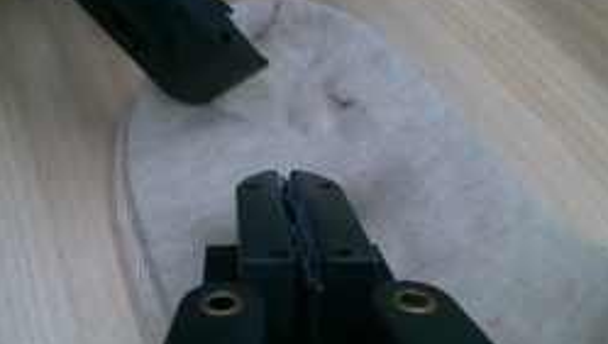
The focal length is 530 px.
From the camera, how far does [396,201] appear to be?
0.340 ft

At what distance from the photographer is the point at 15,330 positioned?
10.2 cm

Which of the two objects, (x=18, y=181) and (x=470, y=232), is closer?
(x=470, y=232)

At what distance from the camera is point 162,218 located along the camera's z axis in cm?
10.0

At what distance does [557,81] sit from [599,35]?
0.077ft

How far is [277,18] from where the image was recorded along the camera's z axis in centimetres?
13.4

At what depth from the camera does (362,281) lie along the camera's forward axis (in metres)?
0.07

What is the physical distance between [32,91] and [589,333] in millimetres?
137

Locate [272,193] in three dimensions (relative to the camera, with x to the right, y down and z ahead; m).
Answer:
(-0.006, 0.004, 0.090)

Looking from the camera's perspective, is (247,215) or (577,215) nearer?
(247,215)

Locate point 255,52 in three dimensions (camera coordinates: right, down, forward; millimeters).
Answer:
(-9, -22, 99)

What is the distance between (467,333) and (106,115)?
0.346ft

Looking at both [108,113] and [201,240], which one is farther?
[108,113]

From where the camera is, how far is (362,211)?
102mm

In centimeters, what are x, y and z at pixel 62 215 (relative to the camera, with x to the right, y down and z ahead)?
(-5.6, 1.0, 11.7)

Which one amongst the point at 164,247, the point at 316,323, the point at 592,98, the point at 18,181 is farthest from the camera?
the point at 592,98

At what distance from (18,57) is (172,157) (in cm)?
7.2

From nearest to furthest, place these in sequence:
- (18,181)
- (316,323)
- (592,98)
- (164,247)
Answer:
(316,323) → (164,247) → (18,181) → (592,98)

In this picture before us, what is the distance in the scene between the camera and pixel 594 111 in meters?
0.14

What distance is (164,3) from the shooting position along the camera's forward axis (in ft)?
0.35

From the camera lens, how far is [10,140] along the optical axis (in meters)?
0.13

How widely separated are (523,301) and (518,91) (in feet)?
0.23
